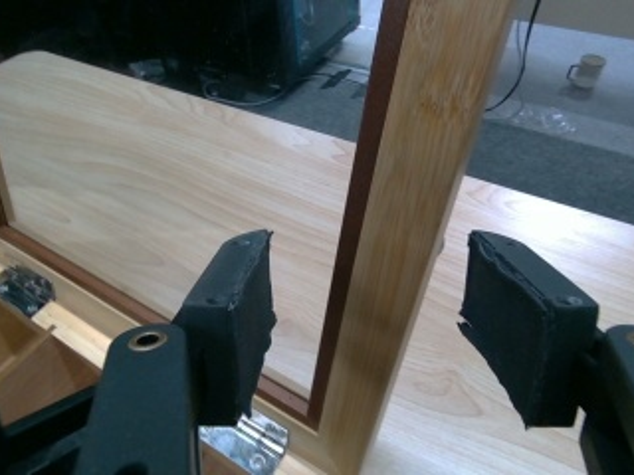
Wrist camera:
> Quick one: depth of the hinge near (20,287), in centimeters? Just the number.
21.1
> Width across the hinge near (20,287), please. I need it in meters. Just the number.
0.018
